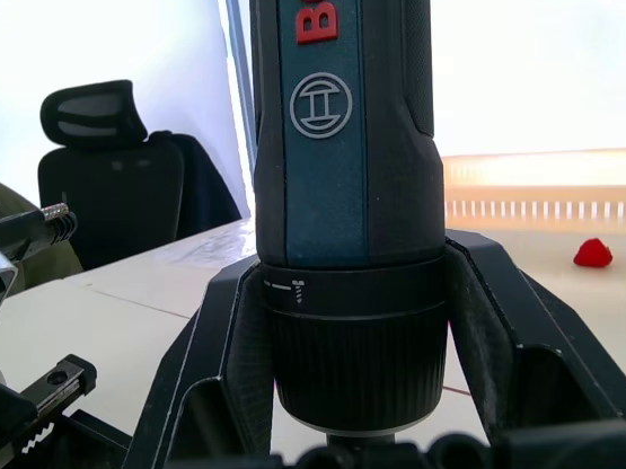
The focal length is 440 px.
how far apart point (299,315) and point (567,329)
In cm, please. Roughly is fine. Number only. 4
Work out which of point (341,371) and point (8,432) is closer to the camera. point (341,371)
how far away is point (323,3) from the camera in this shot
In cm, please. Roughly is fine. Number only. 8
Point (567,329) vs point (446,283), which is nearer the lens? point (567,329)
